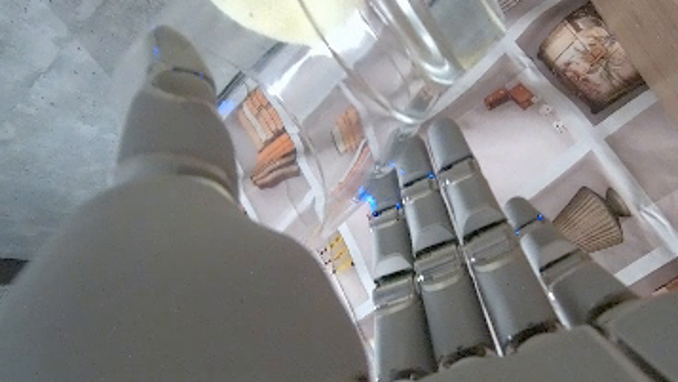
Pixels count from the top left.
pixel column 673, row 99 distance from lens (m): 0.41
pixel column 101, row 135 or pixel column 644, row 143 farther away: pixel column 101, row 135
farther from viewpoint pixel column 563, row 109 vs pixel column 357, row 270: pixel column 357, row 270
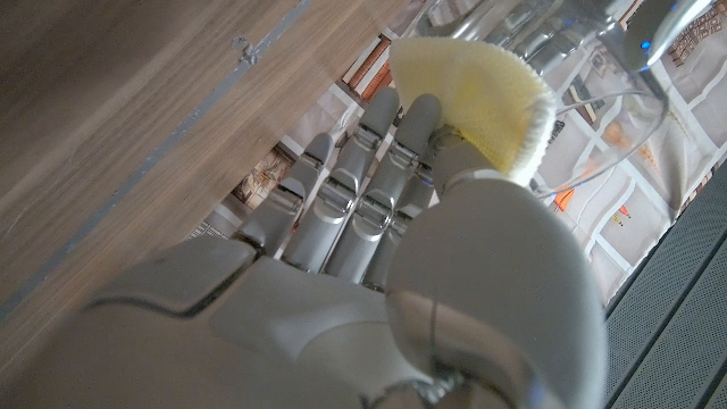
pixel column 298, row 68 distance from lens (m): 0.38
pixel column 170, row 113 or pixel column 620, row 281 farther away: pixel column 620, row 281
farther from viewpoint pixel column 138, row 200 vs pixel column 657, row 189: pixel column 657, row 189
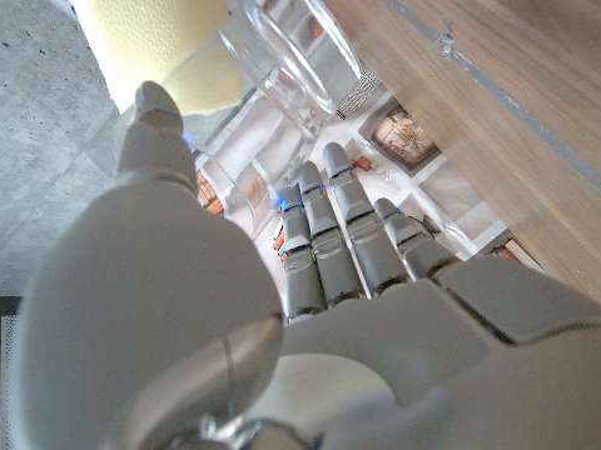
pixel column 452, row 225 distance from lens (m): 0.49
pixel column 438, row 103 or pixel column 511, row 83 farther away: pixel column 438, row 103
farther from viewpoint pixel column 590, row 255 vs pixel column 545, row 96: pixel column 590, row 255
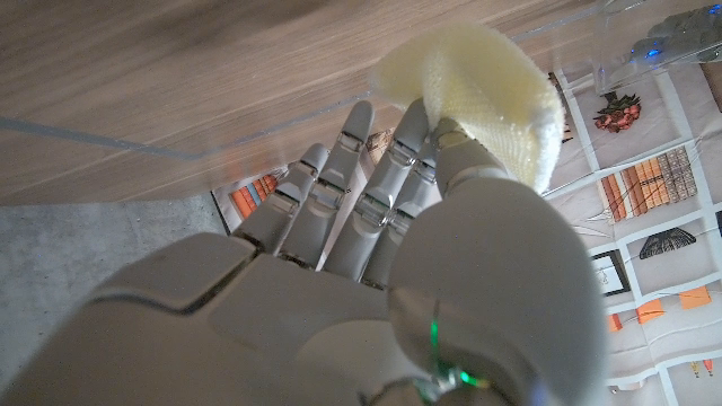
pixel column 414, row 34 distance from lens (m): 0.25
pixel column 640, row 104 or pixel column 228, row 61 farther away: pixel column 640, row 104
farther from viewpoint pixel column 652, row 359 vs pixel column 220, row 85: pixel column 652, row 359
